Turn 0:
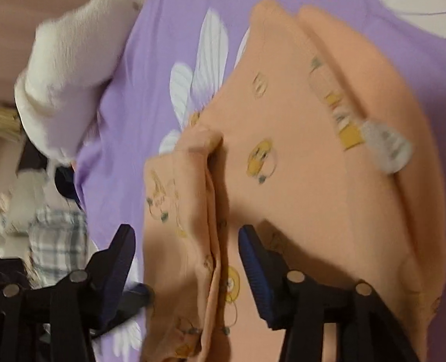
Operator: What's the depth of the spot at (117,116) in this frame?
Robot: 40.7 cm
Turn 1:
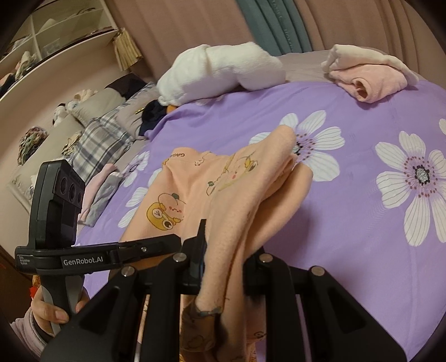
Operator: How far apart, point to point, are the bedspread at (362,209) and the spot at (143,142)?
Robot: 93.7 cm
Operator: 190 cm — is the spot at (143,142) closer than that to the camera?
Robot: Yes
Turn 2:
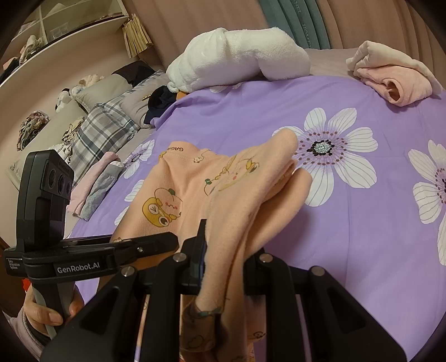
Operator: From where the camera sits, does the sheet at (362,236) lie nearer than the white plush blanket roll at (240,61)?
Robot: Yes
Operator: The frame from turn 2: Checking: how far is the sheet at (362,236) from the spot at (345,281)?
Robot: 5.8 cm
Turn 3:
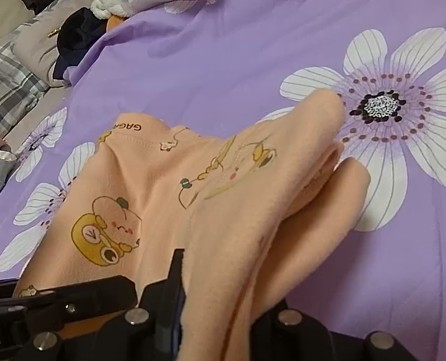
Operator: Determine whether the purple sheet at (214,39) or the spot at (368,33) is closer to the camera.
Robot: The spot at (368,33)
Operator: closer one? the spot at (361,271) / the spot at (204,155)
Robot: The spot at (361,271)
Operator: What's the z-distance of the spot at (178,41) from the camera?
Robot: 45.7 cm
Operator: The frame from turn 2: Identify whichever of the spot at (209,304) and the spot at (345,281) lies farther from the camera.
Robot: The spot at (345,281)
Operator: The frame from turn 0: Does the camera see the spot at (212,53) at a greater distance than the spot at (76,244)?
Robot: No
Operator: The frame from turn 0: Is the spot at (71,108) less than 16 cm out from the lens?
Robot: No
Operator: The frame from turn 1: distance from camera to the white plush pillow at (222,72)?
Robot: 43.3 cm
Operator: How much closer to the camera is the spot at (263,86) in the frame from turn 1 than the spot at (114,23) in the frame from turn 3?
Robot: 8.7 cm
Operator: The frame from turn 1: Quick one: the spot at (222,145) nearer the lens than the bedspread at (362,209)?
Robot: No
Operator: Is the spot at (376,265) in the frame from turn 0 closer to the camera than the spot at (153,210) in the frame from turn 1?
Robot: Yes
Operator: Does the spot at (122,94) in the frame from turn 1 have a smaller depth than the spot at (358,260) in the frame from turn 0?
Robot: No
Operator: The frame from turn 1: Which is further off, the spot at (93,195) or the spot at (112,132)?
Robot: The spot at (112,132)
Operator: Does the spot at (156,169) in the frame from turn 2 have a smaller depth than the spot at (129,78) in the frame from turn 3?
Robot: Yes
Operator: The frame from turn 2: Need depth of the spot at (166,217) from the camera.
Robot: 16.3 cm
